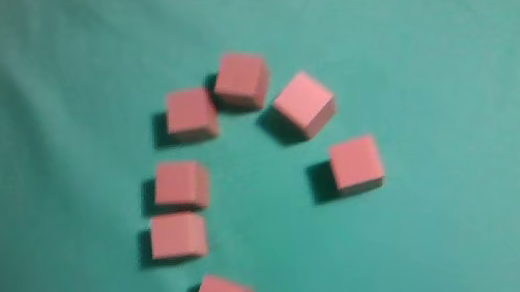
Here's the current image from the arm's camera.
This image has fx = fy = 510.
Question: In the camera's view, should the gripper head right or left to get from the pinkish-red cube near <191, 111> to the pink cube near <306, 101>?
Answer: right

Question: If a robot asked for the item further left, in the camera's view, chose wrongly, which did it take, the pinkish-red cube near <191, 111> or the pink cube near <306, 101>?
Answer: the pink cube

